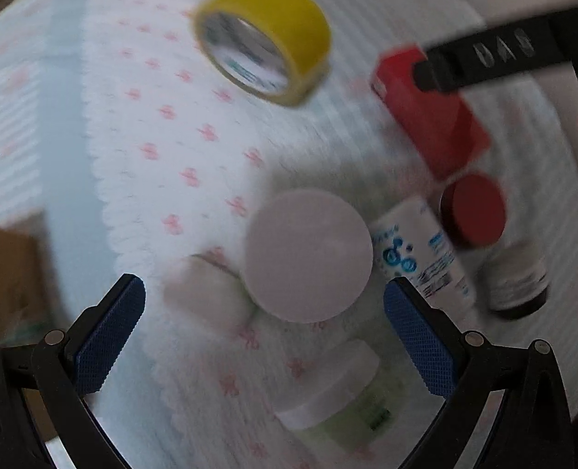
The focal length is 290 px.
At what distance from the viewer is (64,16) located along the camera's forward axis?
198 mm

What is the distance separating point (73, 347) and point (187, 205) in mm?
139

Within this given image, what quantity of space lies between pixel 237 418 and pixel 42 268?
19.0cm

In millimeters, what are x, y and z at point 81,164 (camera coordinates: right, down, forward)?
(-168, -52, 182)

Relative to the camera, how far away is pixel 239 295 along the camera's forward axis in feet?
0.594

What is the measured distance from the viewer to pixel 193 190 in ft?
0.619

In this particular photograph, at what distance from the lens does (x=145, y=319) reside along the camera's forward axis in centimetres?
17.2

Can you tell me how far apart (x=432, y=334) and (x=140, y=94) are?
253 mm

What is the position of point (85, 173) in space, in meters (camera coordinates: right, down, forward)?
(-0.161, -0.044, 0.181)

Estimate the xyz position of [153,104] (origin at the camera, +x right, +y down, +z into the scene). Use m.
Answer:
(-0.109, -0.104, 0.194)

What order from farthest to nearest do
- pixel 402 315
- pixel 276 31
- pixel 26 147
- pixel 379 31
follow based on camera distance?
pixel 379 31, pixel 26 147, pixel 276 31, pixel 402 315

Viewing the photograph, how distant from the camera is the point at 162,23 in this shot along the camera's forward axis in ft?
0.678

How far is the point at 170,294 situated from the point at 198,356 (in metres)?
0.046

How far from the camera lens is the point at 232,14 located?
0.403ft

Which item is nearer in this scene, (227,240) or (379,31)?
(227,240)

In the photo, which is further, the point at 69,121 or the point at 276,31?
the point at 69,121

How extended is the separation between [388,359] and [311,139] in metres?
0.168

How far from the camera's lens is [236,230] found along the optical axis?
18.7 centimetres

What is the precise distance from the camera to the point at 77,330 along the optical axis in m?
0.067

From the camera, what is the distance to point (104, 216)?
0.587 feet

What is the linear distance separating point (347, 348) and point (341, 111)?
172mm

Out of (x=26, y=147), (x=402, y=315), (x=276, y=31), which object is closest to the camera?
(x=402, y=315)

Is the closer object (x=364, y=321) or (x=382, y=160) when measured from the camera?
(x=364, y=321)
